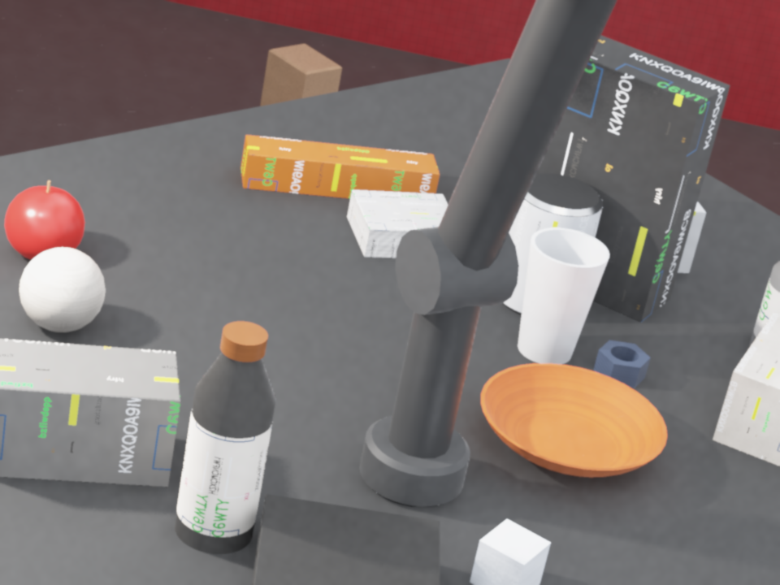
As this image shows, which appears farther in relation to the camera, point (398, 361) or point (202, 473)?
point (398, 361)

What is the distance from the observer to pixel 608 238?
5.753ft

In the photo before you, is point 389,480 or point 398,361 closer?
point 389,480

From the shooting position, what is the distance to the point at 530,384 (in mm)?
1608

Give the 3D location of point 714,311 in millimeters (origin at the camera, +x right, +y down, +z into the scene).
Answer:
(294, 17, 1808)

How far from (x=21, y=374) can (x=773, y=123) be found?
134.63 inches

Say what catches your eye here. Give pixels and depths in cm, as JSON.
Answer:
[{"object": "ball", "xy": [62, 289], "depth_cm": 154.4}, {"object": "bottle", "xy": [227, 445], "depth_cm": 132.9}]

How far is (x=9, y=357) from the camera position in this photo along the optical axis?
1.40 meters

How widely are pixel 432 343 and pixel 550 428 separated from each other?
0.21 m

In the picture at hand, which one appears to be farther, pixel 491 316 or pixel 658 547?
pixel 491 316

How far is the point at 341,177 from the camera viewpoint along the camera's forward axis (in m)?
1.86

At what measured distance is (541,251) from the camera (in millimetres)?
1670

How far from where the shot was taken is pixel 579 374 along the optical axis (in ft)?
5.31

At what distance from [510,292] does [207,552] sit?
0.911 feet

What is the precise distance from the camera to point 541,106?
1278 mm

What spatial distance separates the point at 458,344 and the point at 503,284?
0.06 metres

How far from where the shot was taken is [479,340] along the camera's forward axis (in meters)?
1.69

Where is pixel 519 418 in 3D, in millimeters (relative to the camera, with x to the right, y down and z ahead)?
(103, 100, 1584)
